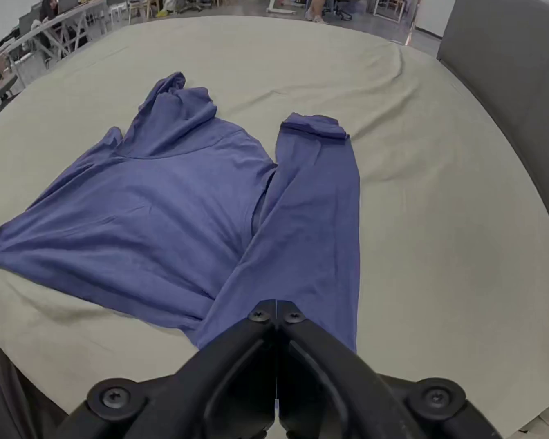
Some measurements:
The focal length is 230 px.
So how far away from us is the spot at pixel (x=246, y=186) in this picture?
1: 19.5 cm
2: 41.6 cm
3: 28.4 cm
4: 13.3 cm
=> 3
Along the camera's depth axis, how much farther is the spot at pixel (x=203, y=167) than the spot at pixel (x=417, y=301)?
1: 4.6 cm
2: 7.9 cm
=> 2
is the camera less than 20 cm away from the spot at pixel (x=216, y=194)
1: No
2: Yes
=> 1
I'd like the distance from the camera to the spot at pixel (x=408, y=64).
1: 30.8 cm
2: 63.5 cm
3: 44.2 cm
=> 2
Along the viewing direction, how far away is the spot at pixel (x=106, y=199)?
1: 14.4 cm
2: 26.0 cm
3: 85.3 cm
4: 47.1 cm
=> 2
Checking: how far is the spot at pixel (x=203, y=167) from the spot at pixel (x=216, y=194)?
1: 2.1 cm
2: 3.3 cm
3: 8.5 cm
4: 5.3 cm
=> 4
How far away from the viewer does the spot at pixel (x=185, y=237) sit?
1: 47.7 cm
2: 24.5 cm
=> 2
